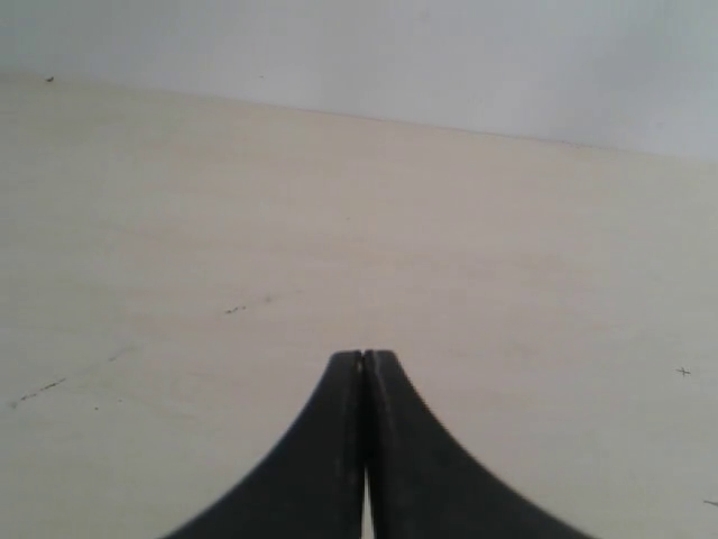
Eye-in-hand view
What's farther from the viewpoint: pixel (198, 344) or pixel (401, 212)?
pixel (401, 212)

Estimate the true distance between pixel (426, 326) and pixel (198, 344). Give it in inches.
6.1in

Estimate depth: pixel (435, 453). Give it in inches.
3.0in

